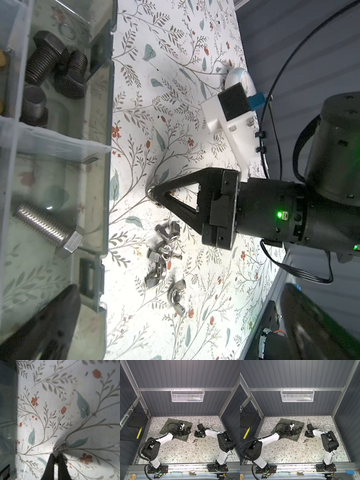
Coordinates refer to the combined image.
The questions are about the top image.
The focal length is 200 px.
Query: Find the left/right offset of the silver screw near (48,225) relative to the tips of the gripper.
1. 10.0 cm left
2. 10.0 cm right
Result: 1. 10.0 cm left
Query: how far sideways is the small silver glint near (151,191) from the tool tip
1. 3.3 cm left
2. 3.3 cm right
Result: 1. 3.3 cm left
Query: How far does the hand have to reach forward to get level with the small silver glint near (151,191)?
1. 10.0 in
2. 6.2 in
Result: 2. 6.2 in
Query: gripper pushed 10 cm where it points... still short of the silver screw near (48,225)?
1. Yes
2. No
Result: 2. No
